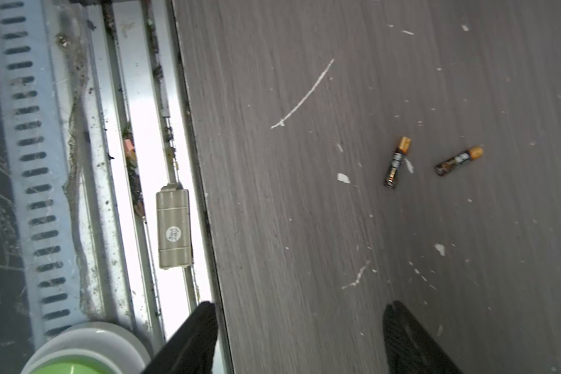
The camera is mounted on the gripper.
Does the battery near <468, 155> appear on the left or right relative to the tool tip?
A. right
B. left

A.

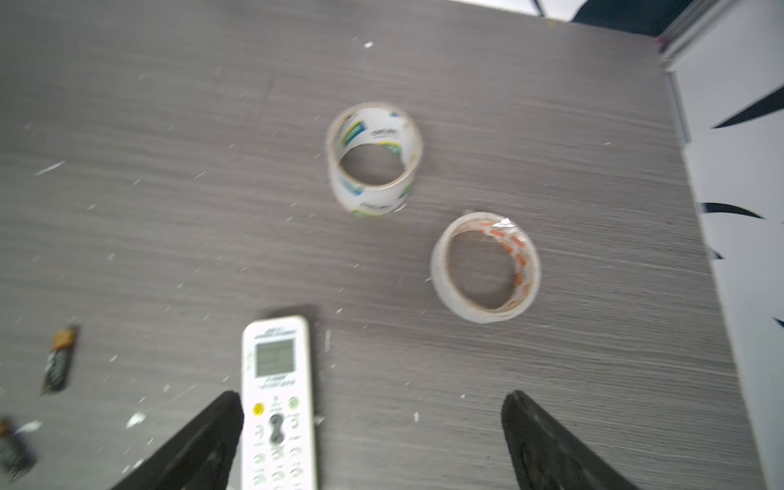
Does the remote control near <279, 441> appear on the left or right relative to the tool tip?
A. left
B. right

A.

